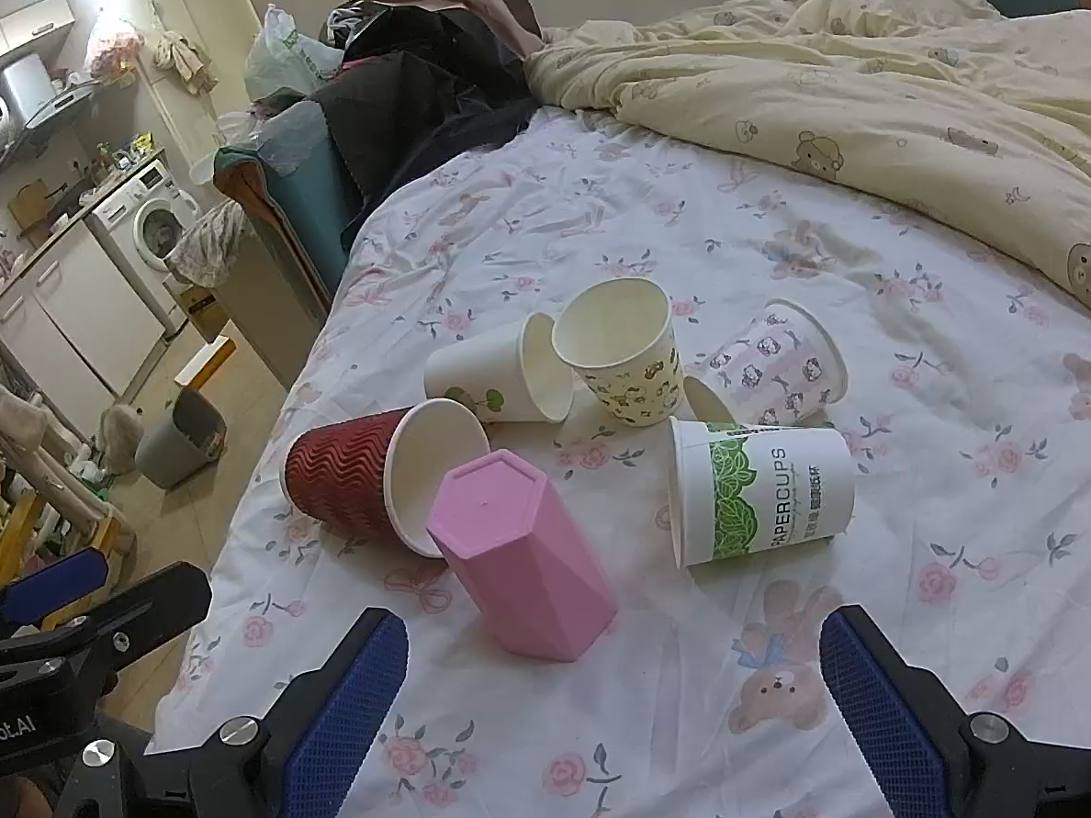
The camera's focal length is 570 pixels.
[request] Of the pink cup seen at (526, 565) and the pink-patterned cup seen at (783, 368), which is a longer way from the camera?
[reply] The pink-patterned cup sits farther back.
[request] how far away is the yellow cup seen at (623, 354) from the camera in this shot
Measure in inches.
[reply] It's roughly 11.9 inches from the lens.
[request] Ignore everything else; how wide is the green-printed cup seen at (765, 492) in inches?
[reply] It's about 2.2 inches across.
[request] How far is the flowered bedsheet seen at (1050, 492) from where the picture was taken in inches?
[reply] About 9.3 inches from the camera.
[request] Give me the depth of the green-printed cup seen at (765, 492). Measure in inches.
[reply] I'd say 9.3 inches.
